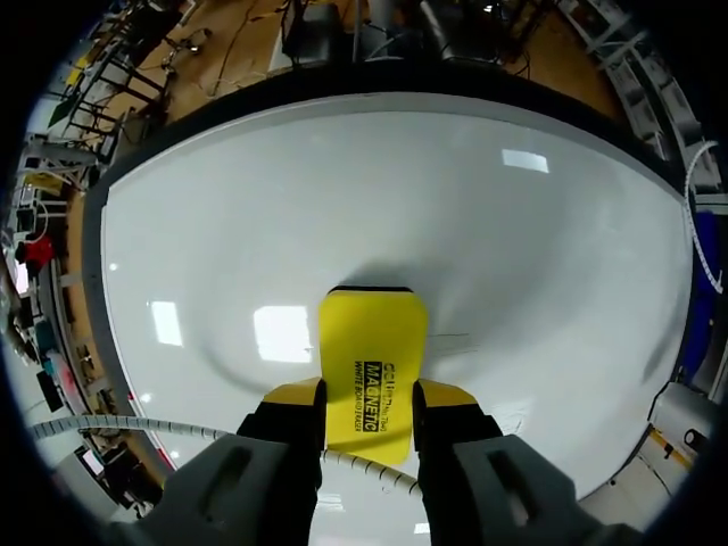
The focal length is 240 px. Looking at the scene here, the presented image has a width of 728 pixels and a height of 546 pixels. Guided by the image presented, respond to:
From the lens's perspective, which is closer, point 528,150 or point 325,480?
point 528,150

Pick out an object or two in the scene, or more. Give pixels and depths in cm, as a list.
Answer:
- eraser (373, 361): 10.4 cm

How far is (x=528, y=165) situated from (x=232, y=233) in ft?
0.657

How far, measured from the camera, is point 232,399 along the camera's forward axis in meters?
0.155

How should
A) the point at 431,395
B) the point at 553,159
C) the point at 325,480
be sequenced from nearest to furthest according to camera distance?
the point at 431,395 → the point at 553,159 → the point at 325,480

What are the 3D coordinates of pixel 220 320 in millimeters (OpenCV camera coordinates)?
(-108, 30, 147)

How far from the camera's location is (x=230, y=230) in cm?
13.8

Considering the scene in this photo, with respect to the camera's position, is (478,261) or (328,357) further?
(478,261)

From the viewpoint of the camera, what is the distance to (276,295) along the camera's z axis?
0.463 ft

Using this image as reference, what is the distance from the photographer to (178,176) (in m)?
0.136

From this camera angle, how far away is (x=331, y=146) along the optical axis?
0.128 m

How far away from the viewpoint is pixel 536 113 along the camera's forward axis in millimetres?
112

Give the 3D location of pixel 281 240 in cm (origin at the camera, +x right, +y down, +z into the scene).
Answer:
(-5.3, -2.3, 13.7)

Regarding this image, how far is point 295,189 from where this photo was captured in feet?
0.435

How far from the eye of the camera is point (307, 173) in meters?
0.131

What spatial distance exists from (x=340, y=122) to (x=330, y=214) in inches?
2.38

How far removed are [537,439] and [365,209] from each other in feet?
0.812

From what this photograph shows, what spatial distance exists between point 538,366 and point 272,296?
192 mm
